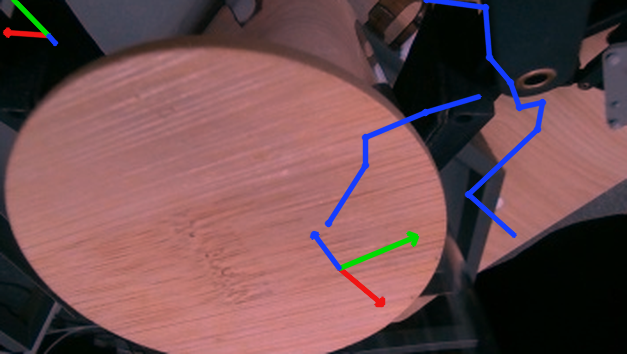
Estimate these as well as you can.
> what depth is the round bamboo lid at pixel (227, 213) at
Close to 2.3 inches.
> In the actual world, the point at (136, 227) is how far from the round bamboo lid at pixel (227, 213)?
Best guess: 0.6 inches.
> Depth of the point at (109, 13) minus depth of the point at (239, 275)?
Roughly 3.5 inches farther from the camera.
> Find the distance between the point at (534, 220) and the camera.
Close to 18.1 inches.
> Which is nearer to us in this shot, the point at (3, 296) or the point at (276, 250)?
The point at (276, 250).
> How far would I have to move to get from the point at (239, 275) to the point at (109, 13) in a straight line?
Best guess: 5.6 inches.
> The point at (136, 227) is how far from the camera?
Somewhere near 2.4 inches.
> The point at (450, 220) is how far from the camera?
I'd estimate 10.2 inches.
